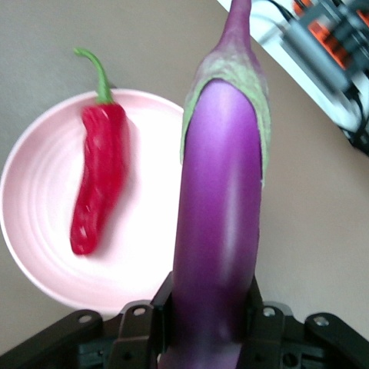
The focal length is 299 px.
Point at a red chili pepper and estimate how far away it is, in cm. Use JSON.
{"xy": [98, 179], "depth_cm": 25.1}
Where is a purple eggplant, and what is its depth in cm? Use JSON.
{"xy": [220, 231], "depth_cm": 11.6}
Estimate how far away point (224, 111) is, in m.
0.110
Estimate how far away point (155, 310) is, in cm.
11.8
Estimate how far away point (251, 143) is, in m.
0.115
